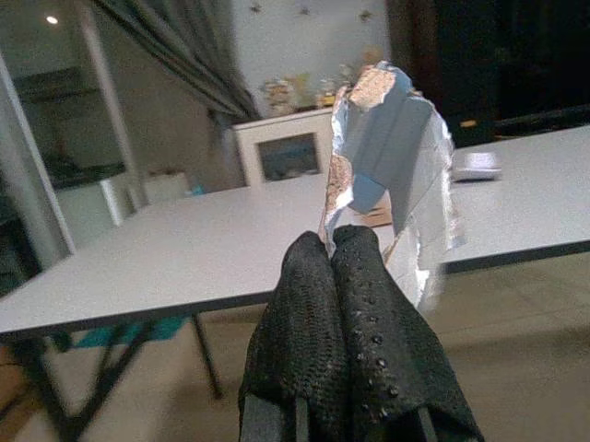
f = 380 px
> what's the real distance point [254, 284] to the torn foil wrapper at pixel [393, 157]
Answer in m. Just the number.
0.393
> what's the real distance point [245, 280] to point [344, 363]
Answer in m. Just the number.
0.471
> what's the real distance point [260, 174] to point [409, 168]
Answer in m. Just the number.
1.333
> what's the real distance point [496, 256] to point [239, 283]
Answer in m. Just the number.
0.330
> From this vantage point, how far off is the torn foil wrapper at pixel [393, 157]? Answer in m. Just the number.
0.137
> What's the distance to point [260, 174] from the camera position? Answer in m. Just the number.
1.447
